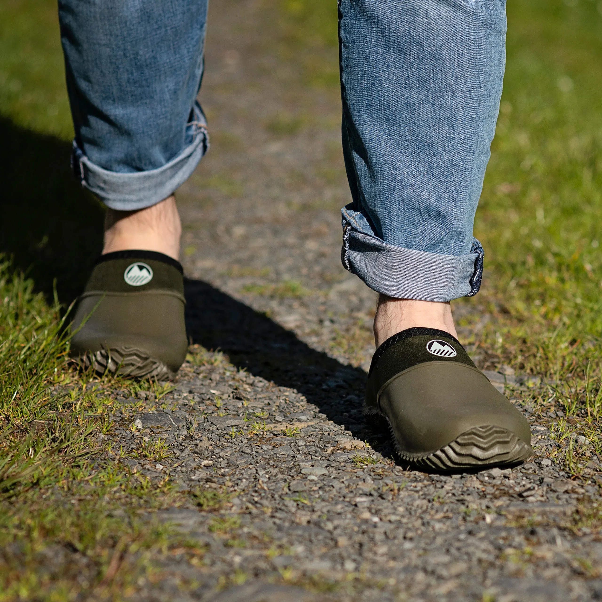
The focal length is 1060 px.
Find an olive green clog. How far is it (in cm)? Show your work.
Position in the image: (442, 405)
Edge pixels: (374, 353), (517, 463)
Size in the image = sqrt((517 - 374)^2 + (463 - 353)^2) = 180 px
True size: about 16.2 cm
Distance from the camera = focal length * true size / size in the image = 1060 * 16.2 / 180 = 95.4 cm
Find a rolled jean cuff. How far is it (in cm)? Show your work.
Position in the image: (410, 268)
Edge pixels: (341, 254), (480, 283)
Size in the image = sqrt((480 - 341)^2 + (283 - 254)^2) = 142 px
True size: about 13.4 cm
Distance from the camera = focal length * true size / size in the image = 1060 * 13.4 / 142 = 100.0 cm
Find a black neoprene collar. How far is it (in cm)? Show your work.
Position in the image: (405, 336)
Edge pixels: (374, 351), (453, 334)
Size in the image = sqrt((453 - 374)^2 + (351 - 334)^2) = 81 px
True size: about 7.6 cm
Distance from the camera = focal length * true size / size in the image = 1060 * 7.6 / 81 = 99.5 cm
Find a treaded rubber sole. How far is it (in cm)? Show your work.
Position in the image: (464, 448)
Edge pixels: (366, 418), (532, 453)
Size in the image = sqrt((532 - 366)^2 + (453 - 418)^2) = 170 px
True size: about 14.8 cm
Distance from the camera = focal length * true size / size in the image = 1060 * 14.8 / 170 = 92.3 cm
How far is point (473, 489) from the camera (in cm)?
91.7
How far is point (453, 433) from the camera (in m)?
0.916
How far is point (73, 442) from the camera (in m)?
0.962
